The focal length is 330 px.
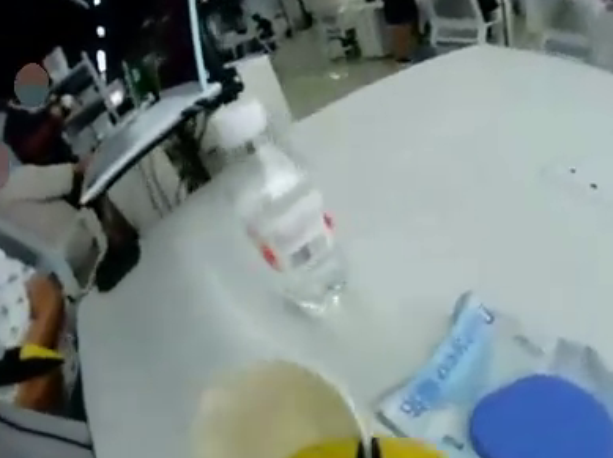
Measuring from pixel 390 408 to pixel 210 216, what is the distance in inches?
14.99

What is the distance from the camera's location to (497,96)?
480mm

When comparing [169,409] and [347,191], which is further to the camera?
[347,191]

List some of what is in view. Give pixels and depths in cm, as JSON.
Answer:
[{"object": "soft packet", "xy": [555, 450], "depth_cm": 11.5}, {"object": "thin cup", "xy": [273, 428], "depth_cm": 10.4}]

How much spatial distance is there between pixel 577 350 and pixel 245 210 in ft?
0.792

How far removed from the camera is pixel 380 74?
3.190 metres

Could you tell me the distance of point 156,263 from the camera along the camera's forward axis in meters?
0.448

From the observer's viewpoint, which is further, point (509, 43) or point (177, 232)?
point (509, 43)

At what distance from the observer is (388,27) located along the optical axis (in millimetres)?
2938

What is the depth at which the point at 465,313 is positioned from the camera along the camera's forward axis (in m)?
0.191

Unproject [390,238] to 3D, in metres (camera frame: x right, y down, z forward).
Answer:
(0.080, 0.008, 0.309)

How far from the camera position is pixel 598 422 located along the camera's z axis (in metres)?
0.112

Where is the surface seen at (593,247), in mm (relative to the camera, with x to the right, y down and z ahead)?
(251, 4, 212)

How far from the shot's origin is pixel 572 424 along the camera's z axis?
0.395 feet

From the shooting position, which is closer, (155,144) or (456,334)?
(456,334)

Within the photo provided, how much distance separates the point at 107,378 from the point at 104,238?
1.261 metres

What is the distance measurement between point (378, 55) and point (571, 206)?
4112 millimetres

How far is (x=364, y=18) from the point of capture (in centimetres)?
346.7
